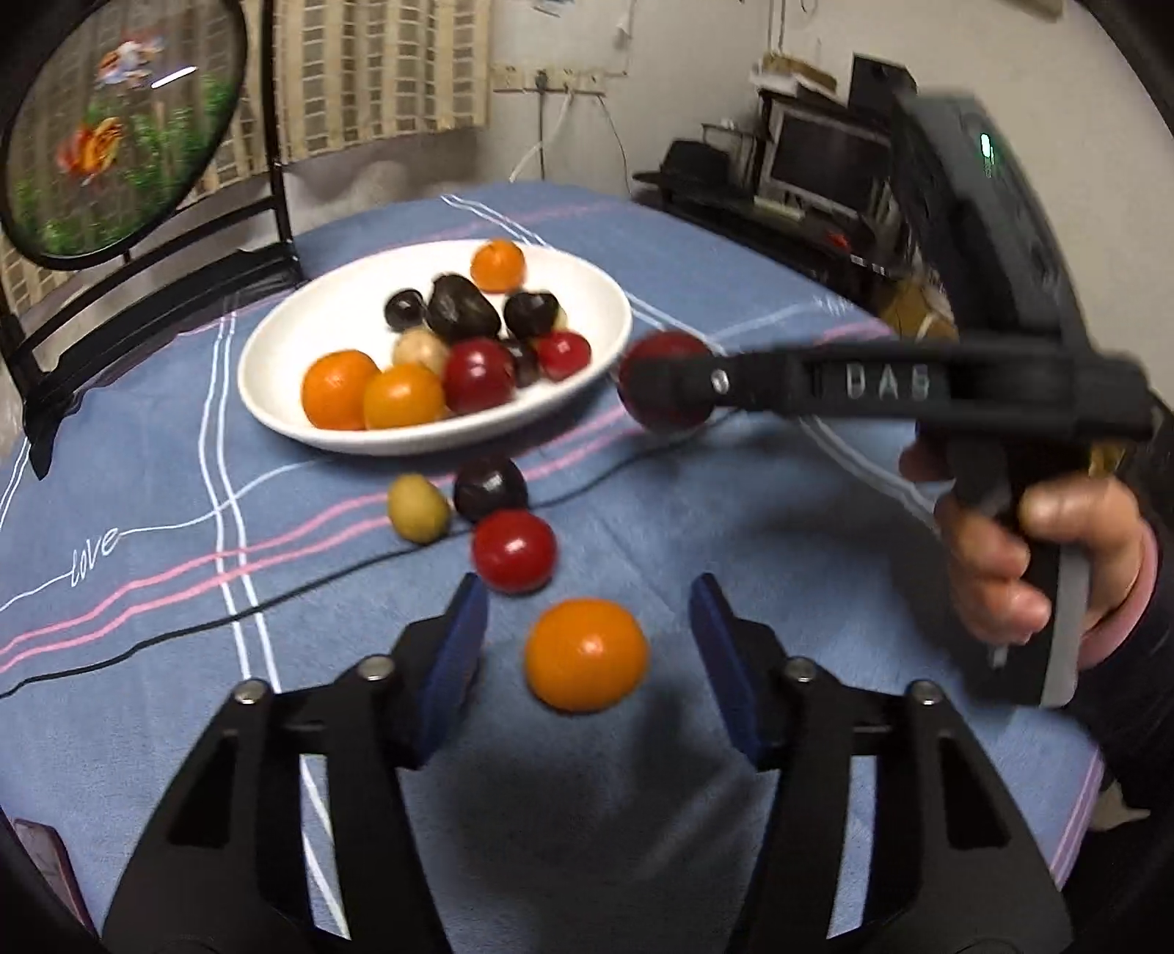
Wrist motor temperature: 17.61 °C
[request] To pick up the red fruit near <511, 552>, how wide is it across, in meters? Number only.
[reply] 0.031
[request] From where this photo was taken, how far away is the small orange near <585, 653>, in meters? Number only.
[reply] 0.122
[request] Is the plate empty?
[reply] No, there are several pieces of fruit on it.
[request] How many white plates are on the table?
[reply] Just one.
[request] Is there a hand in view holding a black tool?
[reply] Yes, a hand on the right is gripping a black tool.
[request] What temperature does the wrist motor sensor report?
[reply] The wrist motor sensor reports 17.61 °C.
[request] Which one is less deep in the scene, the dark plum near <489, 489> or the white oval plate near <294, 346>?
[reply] dark plum
